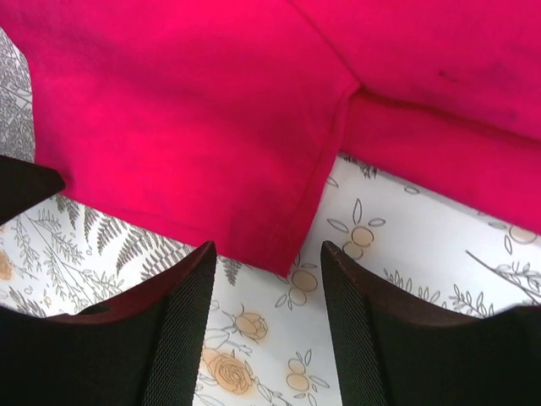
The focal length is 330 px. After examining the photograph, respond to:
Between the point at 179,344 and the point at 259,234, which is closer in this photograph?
the point at 179,344

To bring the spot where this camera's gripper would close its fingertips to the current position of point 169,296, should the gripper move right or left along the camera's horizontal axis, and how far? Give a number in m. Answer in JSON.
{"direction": "left", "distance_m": 0.025}

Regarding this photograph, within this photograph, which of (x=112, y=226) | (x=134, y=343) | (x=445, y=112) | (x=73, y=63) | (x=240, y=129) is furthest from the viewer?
(x=112, y=226)

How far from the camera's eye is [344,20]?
0.377ft

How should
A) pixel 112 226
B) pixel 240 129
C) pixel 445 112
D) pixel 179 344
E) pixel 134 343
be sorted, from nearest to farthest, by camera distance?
pixel 134 343
pixel 179 344
pixel 445 112
pixel 240 129
pixel 112 226

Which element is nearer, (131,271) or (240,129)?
(240,129)

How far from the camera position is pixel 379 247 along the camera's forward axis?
0.467 ft

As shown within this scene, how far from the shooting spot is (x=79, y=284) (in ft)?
0.761

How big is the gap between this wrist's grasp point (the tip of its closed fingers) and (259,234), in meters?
0.013

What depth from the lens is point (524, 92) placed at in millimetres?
103

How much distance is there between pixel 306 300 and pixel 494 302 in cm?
7.9

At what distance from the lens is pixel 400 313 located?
0.072 m

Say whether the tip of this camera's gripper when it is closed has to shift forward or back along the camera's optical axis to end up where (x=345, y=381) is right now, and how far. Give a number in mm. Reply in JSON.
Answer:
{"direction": "back", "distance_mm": 49}

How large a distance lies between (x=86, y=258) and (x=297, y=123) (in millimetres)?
175

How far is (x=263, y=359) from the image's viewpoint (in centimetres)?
18.3

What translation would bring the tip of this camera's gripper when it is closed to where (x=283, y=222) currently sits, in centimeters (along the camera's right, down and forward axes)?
(0.7, -1.2, 0.4)

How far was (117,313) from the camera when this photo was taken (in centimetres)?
7.2

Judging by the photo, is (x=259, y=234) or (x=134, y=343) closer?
(x=134, y=343)

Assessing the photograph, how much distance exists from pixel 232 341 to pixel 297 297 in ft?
0.172

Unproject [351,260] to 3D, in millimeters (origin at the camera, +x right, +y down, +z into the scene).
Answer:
(29, 19, 118)

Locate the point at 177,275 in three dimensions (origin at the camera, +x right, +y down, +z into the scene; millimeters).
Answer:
(-29, 21, 102)

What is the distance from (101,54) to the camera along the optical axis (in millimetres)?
163

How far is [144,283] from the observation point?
9.6cm

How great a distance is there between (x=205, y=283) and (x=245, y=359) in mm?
87

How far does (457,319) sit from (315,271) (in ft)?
0.301

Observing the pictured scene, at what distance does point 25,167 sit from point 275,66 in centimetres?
14.6

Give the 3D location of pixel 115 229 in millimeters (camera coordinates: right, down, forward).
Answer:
(-96, 14, 204)
